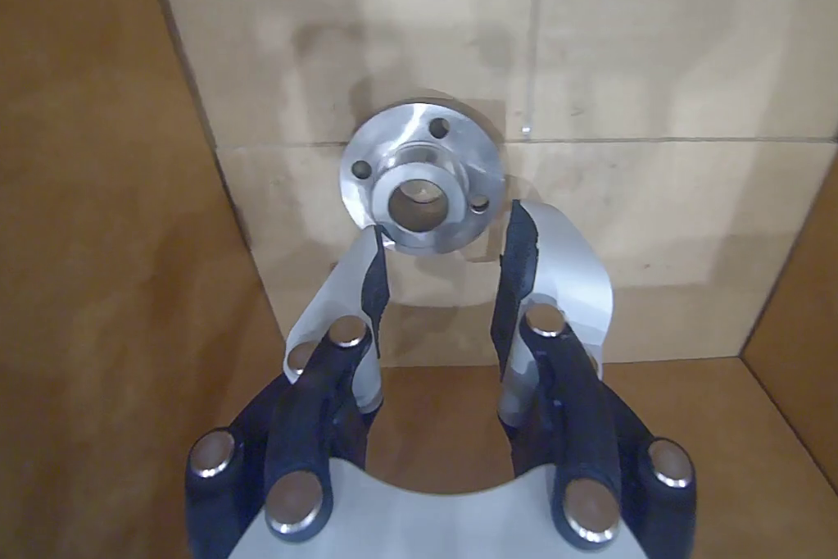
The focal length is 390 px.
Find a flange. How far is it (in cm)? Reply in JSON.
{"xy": [420, 170], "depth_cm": 13.2}
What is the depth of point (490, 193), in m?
0.144
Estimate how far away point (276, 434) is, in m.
0.069
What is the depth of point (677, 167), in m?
0.156
